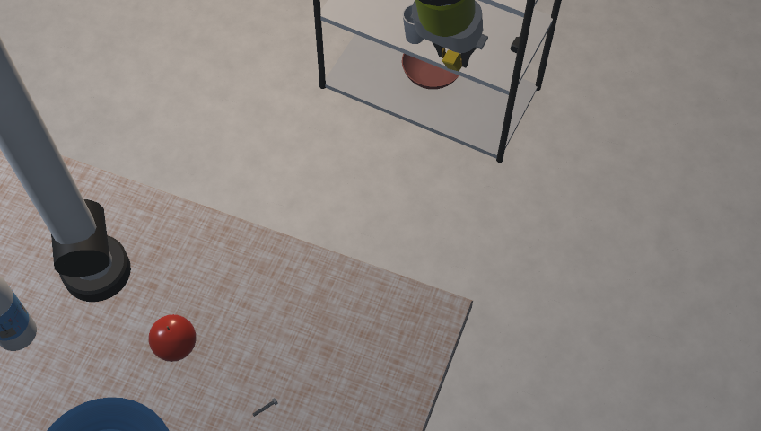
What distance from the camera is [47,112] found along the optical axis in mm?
2786

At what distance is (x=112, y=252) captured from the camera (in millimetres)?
1555

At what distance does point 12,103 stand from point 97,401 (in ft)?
1.632

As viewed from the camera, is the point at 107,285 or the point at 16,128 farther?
the point at 107,285

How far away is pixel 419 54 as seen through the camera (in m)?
2.513

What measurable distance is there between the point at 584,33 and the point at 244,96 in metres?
0.994

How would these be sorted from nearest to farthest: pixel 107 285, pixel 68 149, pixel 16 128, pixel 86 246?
pixel 16 128 → pixel 86 246 → pixel 107 285 → pixel 68 149

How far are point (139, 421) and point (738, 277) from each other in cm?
166.5

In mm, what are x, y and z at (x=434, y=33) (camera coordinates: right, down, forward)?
(63, -211, 1177)

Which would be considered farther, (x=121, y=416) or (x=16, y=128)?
(x=121, y=416)

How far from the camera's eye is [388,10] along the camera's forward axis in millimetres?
2583

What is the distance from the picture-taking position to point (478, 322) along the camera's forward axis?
8.144ft

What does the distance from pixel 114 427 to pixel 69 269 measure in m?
0.235

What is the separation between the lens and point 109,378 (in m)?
1.491

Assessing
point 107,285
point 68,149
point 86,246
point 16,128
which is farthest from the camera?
point 68,149

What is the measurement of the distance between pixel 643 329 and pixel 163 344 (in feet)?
4.590

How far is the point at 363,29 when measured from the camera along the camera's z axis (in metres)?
2.552

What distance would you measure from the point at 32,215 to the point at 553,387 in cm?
130.3

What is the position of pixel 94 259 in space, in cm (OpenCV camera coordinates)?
(-41.0, 6.4, 145.8)

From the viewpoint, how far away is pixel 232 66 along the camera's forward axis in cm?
286.7

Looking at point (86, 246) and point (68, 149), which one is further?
point (68, 149)

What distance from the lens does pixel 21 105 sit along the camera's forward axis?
1.171 metres

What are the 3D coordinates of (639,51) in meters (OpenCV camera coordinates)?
(0.740, -0.468, 2.902)
